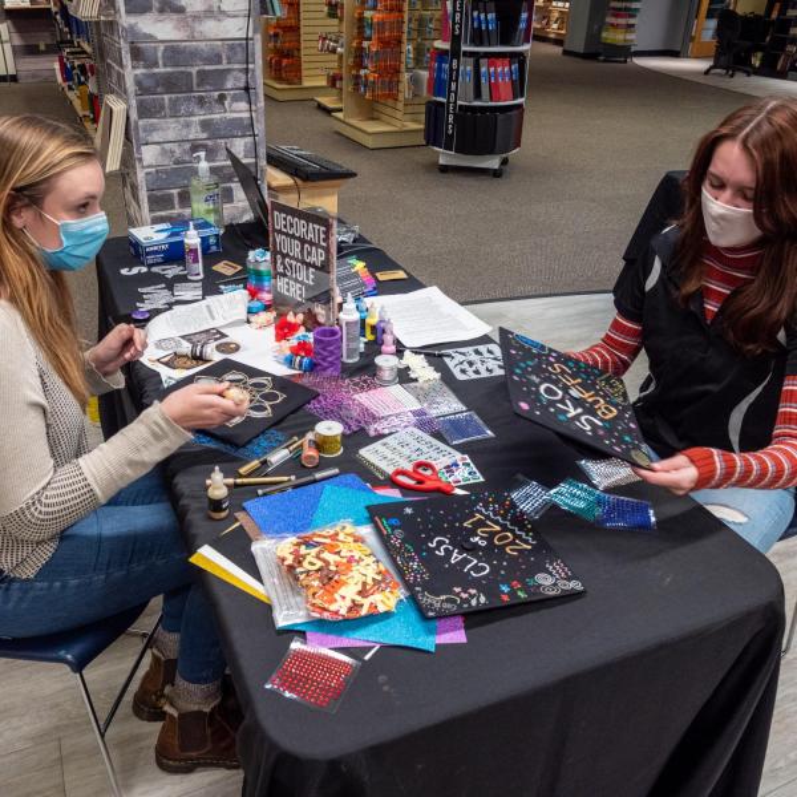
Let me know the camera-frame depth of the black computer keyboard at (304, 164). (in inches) ~121.6 inches
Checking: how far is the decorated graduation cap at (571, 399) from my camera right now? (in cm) ~202.4 centimeters
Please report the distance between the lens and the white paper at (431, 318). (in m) ~2.448 meters
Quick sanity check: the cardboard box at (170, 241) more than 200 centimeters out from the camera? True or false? true
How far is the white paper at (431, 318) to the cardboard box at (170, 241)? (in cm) ~65.6 centimeters
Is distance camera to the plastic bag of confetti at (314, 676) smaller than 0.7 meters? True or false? false
